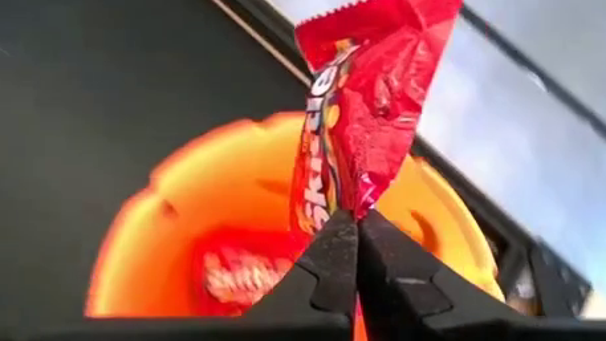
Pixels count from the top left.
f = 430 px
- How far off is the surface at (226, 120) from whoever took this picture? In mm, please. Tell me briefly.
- Maybe 344 mm.
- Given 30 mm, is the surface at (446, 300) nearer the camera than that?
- nope
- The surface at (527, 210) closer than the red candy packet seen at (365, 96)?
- nope
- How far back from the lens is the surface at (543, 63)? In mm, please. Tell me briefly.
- It's 1714 mm away.
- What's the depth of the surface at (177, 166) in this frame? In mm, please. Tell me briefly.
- Approximately 188 mm.
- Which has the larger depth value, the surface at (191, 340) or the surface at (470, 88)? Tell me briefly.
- That's the surface at (470, 88).
